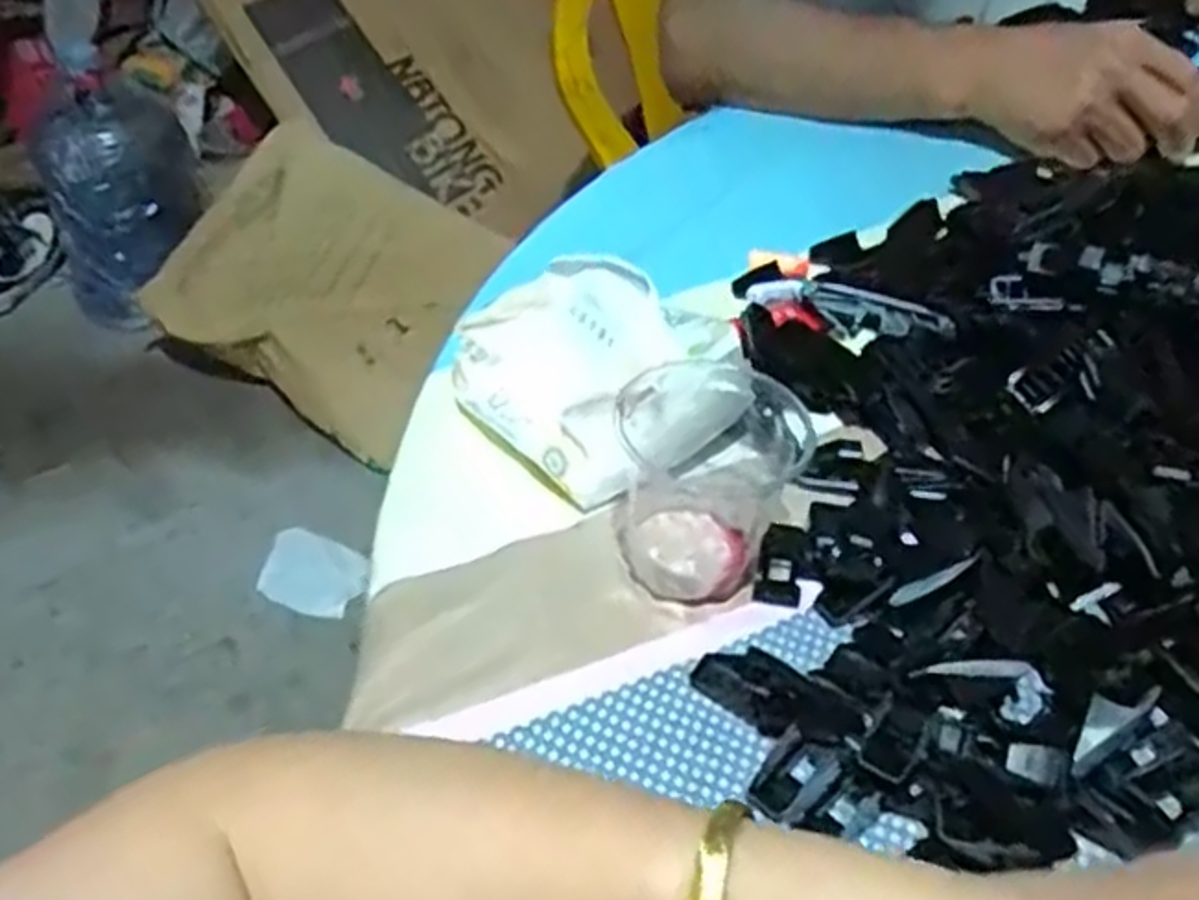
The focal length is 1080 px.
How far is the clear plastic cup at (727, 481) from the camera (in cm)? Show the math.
Opposite edges: (711, 359), (711, 603)
Actual size: about 9.8 cm
Apparent size = 603 - 359 = 244 px
Distance = focal length * actual size / apparent size = 1080 * 9.8 / 244 = 43.4 cm
